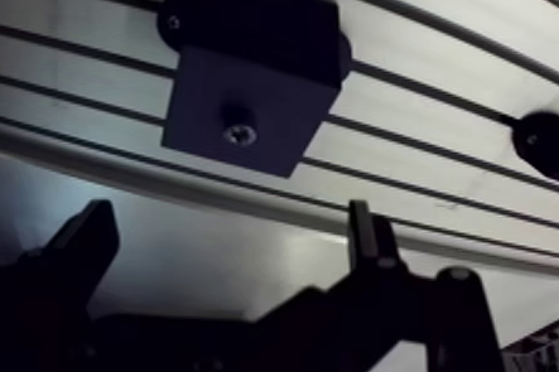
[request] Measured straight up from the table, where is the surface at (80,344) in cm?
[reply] About 20.9 cm
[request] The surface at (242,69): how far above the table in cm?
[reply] About 6.9 cm
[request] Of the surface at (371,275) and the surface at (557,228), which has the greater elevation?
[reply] The surface at (371,275)
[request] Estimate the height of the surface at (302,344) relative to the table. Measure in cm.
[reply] About 20.4 cm
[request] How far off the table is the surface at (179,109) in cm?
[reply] About 7.0 cm
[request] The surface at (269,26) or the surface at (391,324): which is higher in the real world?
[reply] The surface at (391,324)
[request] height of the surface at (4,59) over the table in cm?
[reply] About 0.0 cm
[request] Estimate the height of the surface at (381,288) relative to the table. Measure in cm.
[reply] About 18.5 cm
